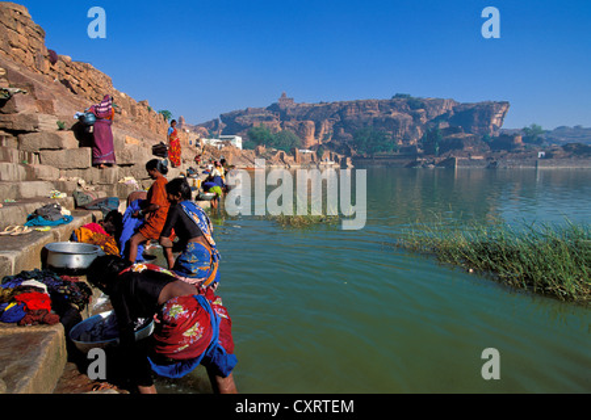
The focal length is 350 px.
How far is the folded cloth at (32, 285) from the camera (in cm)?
293.6
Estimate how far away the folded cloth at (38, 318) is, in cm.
260.2
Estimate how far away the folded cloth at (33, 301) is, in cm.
269.3
